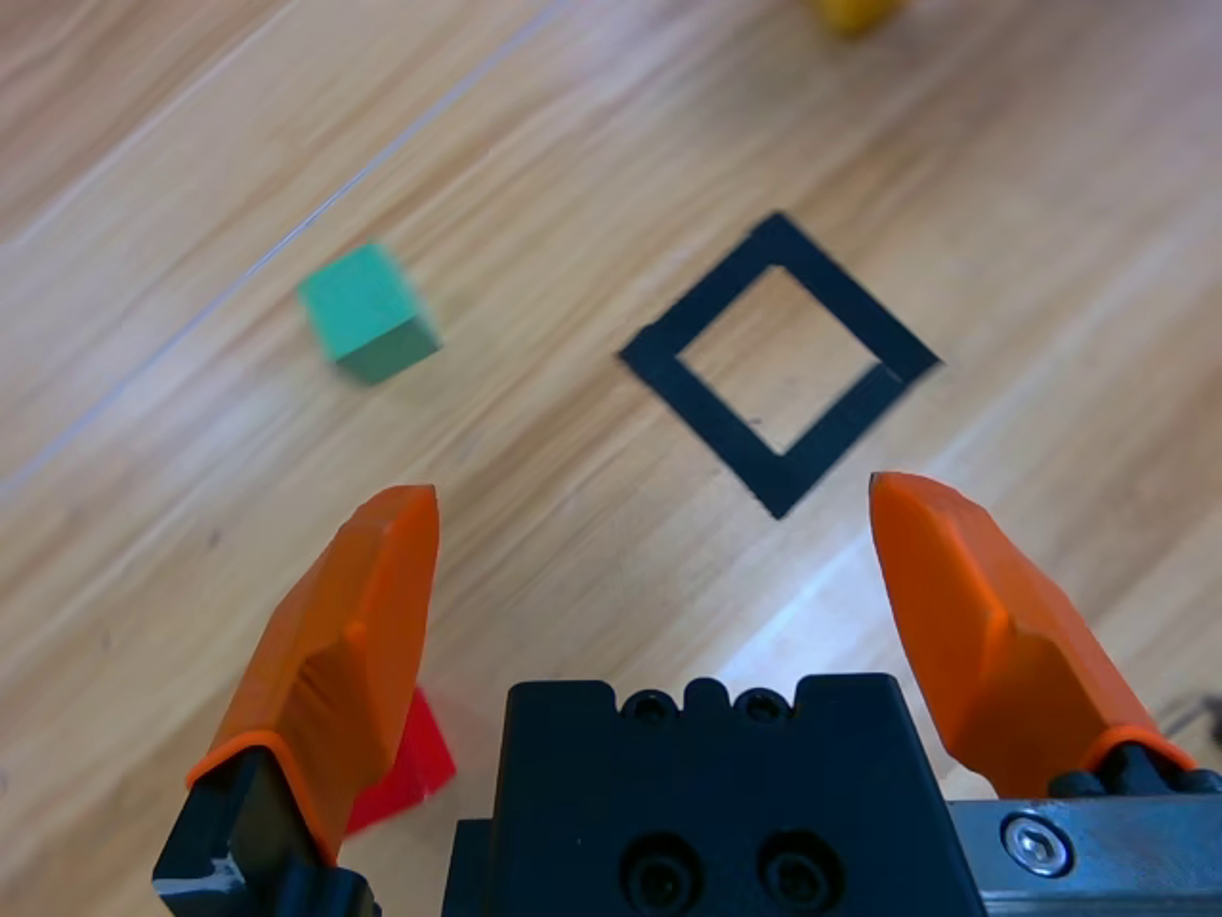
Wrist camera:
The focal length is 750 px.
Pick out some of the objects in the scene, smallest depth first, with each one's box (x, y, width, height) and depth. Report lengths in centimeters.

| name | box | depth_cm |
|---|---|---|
| red block | [346, 690, 108, 145] | 28.8 |
| green cube | [298, 245, 143, 139] | 30.8 |
| black square frame | [619, 214, 320, 306] | 32.4 |

